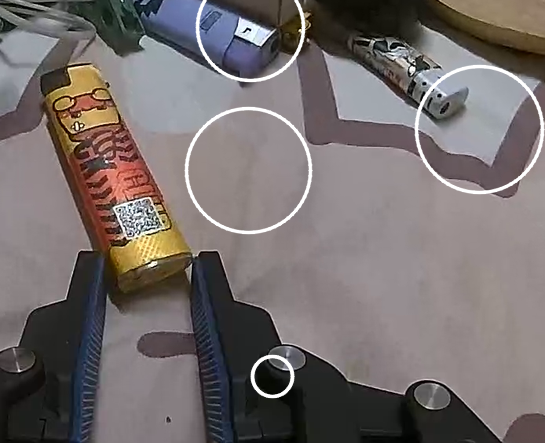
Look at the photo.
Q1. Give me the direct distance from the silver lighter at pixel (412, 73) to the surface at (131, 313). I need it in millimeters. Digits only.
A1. 118

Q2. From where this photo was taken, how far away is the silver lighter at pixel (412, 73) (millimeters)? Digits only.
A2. 157

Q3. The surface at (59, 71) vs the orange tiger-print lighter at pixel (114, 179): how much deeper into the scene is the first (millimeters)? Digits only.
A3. 20

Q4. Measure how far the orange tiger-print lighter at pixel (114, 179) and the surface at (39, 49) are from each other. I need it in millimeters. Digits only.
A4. 85

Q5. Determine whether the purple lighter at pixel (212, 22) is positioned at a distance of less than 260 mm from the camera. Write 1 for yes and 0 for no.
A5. 1

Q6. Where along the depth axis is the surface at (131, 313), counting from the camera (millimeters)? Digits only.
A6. 110

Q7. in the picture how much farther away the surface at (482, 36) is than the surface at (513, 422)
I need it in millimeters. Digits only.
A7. 79

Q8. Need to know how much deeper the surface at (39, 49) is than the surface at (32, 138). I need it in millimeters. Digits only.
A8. 26

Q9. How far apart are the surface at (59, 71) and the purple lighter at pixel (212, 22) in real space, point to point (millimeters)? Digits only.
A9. 60

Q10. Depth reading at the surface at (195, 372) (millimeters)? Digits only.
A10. 104

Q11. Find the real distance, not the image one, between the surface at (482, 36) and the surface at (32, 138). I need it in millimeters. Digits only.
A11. 178

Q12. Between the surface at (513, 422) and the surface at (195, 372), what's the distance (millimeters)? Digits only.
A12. 78

